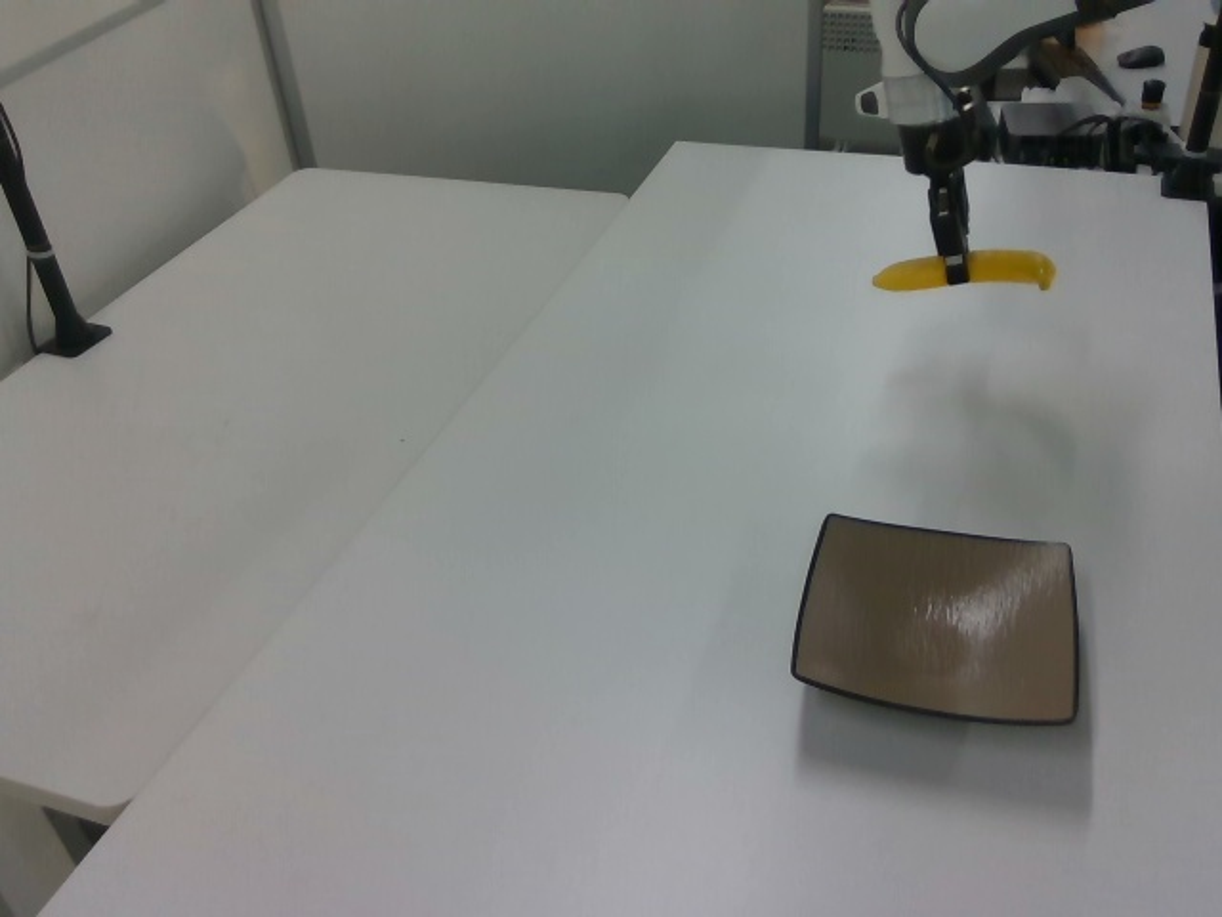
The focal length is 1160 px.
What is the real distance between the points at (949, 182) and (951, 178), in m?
0.009
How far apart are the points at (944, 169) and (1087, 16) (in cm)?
24.3
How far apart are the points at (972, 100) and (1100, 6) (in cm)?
21.5
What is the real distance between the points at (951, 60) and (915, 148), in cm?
17.1
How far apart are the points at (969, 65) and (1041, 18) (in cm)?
6.8
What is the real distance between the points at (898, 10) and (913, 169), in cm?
15.9
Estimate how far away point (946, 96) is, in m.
1.12
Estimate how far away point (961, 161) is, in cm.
116.1
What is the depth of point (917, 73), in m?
1.12
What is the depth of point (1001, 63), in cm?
99.1
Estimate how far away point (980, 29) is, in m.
0.97
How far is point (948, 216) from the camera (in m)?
1.16
